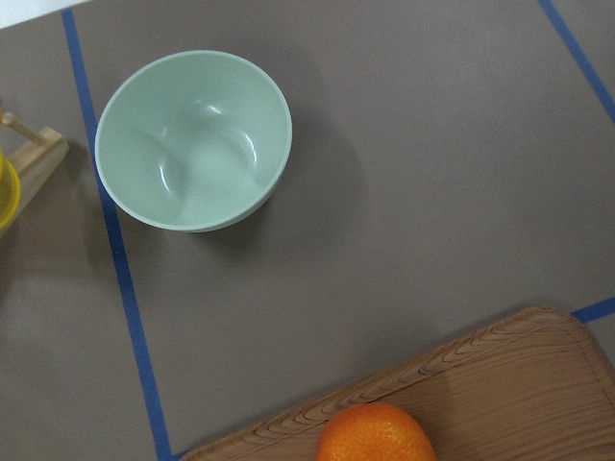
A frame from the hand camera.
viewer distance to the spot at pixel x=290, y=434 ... 0.290 m
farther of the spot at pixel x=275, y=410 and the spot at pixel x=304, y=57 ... the spot at pixel x=304, y=57
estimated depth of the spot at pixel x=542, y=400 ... 0.288 m
